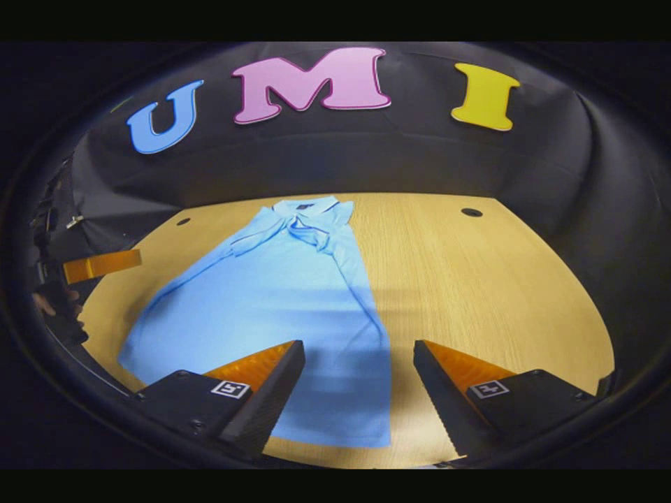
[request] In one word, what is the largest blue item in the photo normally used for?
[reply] Wearing
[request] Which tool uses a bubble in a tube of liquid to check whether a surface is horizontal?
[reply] A spirit level
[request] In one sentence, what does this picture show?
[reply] A light blue shirt is laid out on a wooden table in front of two gripper fingers, with the colourful letters U, M and I on a dark backdrop behind it.
[request] Guess how far pixel column 211, row 224 is from the lens. [cm]
[reply] about 56.6 cm
[request] Camera distance of the shirt at column 274, row 293, in cm?
[reply] about 31.5 cm
